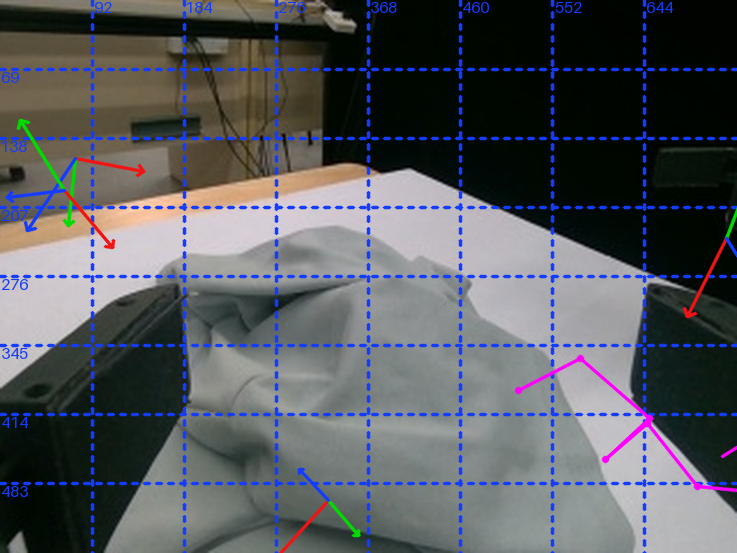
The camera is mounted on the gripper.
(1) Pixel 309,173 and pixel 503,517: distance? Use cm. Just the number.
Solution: 52.1
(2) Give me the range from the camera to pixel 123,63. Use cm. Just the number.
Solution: 123.8
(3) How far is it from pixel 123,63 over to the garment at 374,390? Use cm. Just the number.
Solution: 134.7
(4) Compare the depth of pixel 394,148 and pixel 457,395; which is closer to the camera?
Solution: pixel 457,395
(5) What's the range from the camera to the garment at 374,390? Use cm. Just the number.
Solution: 20.1
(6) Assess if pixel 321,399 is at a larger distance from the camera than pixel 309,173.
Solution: No
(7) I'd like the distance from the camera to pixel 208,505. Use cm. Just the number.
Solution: 21.5
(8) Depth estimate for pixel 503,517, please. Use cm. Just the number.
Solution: 19.0
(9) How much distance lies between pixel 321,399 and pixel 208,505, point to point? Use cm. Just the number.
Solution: 7.6
